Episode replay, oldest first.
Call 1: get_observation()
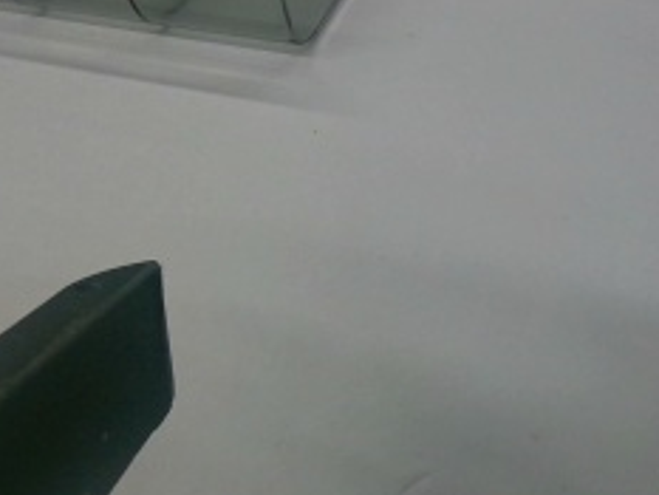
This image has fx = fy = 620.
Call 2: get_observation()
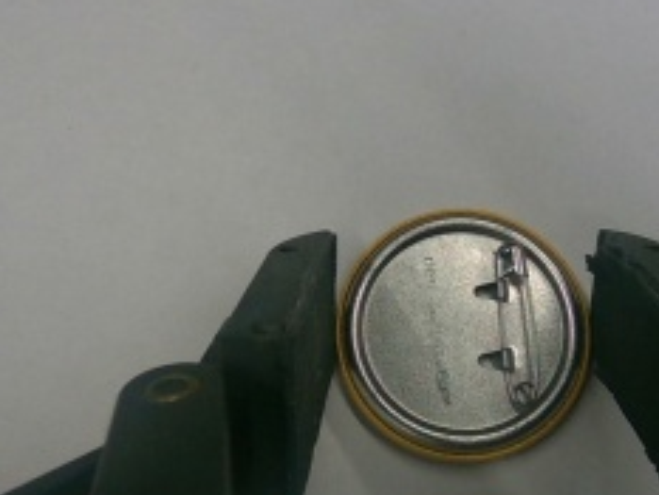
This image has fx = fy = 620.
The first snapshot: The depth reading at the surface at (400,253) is 6.5 in.
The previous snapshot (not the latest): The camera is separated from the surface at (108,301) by 3.1 in.
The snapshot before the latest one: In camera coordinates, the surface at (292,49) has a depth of 8.7 in.
